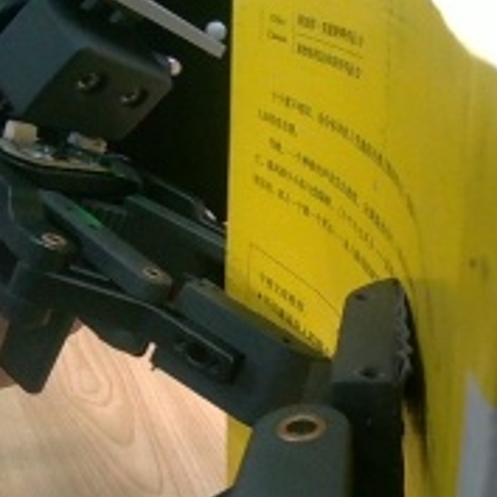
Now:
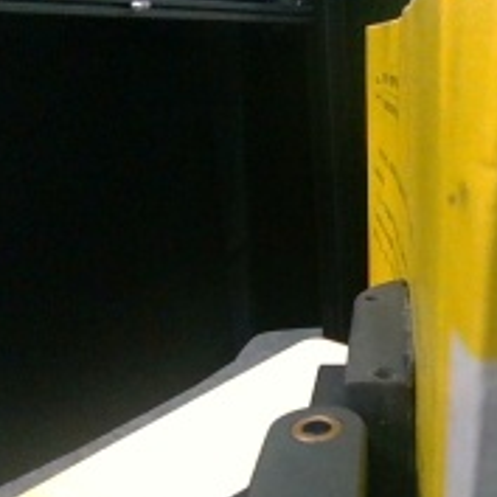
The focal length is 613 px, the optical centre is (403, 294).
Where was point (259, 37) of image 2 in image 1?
out of view
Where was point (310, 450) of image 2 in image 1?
on the gripper
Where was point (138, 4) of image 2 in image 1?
out of view
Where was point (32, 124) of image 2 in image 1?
out of view
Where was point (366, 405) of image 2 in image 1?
on the gripper
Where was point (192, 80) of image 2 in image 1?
out of view
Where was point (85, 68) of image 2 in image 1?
out of view
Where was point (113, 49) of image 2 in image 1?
out of view
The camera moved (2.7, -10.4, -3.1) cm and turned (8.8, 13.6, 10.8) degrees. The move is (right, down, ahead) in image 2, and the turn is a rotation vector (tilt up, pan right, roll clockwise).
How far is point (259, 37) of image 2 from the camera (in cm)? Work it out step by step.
Match in image 1: out of view, so can't triangulate
Depth: about 152.9 cm
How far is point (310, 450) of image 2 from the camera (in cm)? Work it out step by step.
Match in image 1: it moves with the camera, so can't triangulate
Depth: about 6.8 cm
